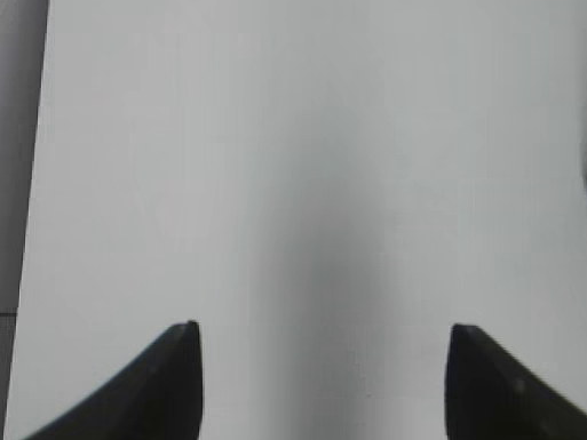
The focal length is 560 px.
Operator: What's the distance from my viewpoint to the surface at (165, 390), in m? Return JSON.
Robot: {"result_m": 0.096}
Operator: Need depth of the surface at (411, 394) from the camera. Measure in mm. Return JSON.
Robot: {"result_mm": 324}
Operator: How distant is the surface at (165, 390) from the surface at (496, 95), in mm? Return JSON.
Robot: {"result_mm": 315}
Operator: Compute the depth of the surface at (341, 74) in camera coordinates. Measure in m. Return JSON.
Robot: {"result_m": 0.379}
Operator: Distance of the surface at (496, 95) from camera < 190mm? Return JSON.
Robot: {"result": false}
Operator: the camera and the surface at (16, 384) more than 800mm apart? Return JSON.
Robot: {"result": false}
